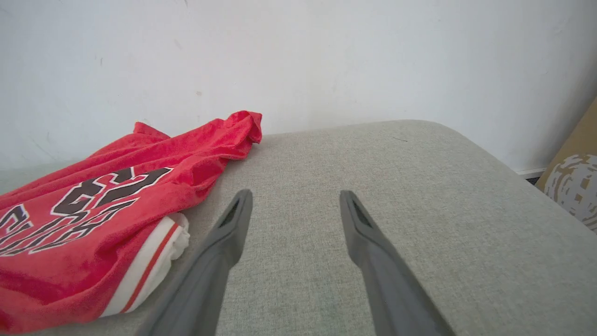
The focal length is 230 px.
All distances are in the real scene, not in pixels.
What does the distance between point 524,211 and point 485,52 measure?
39.9 cm

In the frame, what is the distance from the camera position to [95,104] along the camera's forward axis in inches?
17.69

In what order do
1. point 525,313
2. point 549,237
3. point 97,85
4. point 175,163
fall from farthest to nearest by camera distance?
point 97,85 > point 175,163 > point 549,237 > point 525,313

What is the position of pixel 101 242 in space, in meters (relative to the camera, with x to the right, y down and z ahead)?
(-0.124, 0.048, 0.144)

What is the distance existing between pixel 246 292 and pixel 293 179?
12.9 centimetres

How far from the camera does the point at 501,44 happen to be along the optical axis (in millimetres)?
446

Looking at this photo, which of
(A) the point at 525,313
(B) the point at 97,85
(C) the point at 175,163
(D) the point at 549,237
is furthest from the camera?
(B) the point at 97,85

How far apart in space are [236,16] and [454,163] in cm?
40.4

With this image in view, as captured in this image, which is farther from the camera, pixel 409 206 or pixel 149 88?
pixel 149 88

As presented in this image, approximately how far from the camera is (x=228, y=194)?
24.5 cm

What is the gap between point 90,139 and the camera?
49.4cm

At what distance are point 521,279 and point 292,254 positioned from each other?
171 millimetres

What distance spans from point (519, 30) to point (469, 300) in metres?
0.566

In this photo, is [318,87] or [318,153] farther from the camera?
[318,87]

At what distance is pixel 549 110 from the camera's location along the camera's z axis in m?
0.550

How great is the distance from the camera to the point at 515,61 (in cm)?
47.0

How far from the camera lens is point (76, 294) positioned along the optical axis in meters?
0.124

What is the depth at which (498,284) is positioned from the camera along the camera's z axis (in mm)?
158

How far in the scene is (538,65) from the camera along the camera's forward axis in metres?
0.477

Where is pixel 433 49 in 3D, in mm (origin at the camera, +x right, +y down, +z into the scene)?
(270, -232, 444)

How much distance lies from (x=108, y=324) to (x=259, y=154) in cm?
22.1

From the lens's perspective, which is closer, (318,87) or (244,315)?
(244,315)

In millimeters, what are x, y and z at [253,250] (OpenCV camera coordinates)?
(-35, 67, 186)
